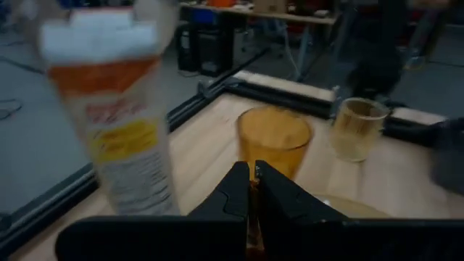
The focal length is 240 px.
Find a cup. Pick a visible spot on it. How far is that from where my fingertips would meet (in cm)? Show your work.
Where the fingertips would meet: pixel (255, 173), depth ≈ 11.0 cm
Cup: pixel (357, 127), depth ≈ 43.8 cm
Forward = object depth - fingertip depth = 43.8 - 11.0 = 32.8 cm
Right of the fingertips ≈ 22.1 cm
Down from the fingertips ≈ -2.8 cm
Distance = sqrt(forward^2 + right^2 + down^2) = sqrt(32.8^2 + 22.1^2 + (-2.8)^2) = 39.6 cm
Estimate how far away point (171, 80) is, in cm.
287.9
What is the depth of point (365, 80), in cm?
49.5
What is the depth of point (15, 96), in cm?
236.6
